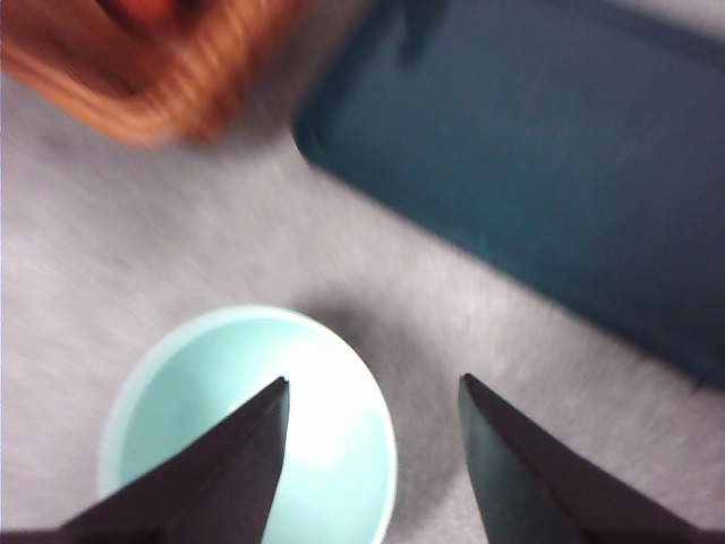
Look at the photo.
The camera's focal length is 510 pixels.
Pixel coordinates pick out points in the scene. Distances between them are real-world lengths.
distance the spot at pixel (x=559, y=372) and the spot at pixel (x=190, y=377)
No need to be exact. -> Approx. 170 millimetres
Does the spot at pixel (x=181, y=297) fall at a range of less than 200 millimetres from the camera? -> Nope
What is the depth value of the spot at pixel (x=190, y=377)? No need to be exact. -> Approx. 233 millimetres
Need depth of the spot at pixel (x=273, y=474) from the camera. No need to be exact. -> Approx. 109 millimetres
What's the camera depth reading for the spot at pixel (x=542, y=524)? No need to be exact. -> Approx. 76 millimetres
